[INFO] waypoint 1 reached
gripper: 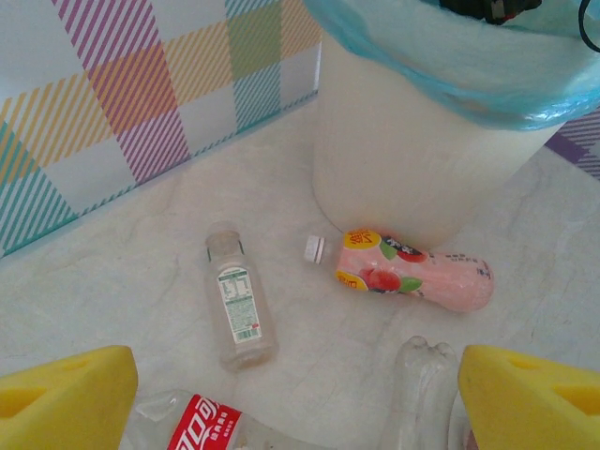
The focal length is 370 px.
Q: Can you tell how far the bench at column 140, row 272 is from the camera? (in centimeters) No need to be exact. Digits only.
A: 43
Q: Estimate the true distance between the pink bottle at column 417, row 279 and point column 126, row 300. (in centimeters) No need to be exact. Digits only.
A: 32
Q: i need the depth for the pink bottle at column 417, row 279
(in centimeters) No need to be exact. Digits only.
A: 39
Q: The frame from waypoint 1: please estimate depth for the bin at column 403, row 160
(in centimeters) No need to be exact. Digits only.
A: 32
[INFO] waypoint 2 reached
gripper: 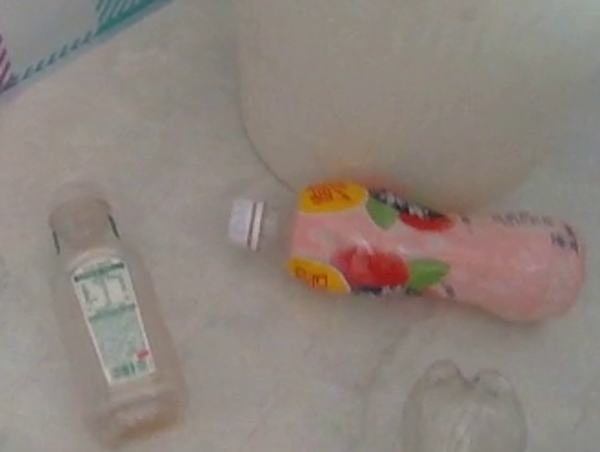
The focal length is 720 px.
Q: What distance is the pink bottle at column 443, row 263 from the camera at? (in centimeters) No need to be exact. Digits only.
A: 43
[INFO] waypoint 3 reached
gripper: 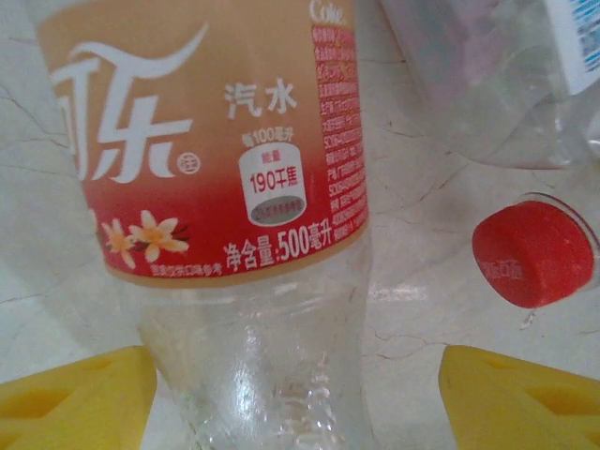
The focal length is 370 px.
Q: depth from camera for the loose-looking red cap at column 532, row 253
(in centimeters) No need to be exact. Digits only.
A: 10
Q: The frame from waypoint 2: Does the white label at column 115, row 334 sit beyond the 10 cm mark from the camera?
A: Yep.
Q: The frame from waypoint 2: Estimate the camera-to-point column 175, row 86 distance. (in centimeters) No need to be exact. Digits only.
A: 56
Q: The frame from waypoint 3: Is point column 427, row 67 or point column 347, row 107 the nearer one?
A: point column 347, row 107
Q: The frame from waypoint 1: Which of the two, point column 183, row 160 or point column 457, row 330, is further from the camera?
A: point column 183, row 160
